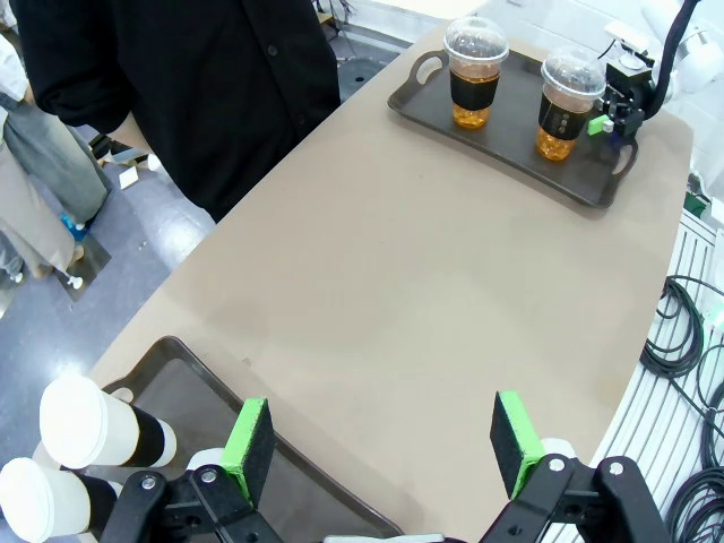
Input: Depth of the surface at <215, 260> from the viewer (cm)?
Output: about 55.9 centimeters
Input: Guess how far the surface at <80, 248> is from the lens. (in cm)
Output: about 167.8 centimeters
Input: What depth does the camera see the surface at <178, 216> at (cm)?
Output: about 171.1 centimeters
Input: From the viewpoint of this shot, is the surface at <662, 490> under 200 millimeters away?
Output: nope
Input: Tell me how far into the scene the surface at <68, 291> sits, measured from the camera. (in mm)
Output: about 1620 millimeters
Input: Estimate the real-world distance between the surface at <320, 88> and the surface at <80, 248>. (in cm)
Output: about 166.9 centimeters
